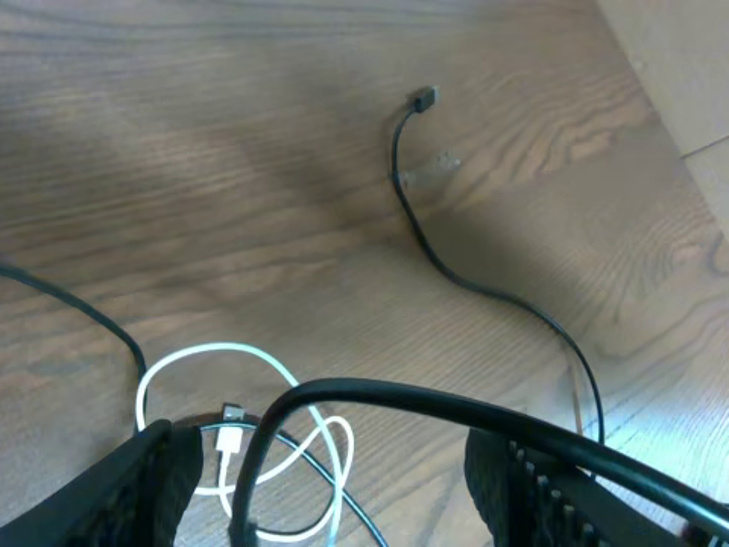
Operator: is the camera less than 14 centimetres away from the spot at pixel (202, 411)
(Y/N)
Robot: N
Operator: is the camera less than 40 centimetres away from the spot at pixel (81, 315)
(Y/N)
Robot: Y
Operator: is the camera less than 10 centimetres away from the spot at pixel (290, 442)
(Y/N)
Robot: N
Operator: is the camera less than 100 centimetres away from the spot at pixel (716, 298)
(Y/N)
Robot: Y
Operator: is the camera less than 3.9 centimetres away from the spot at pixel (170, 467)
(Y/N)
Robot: N
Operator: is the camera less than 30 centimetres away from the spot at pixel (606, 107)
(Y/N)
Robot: N
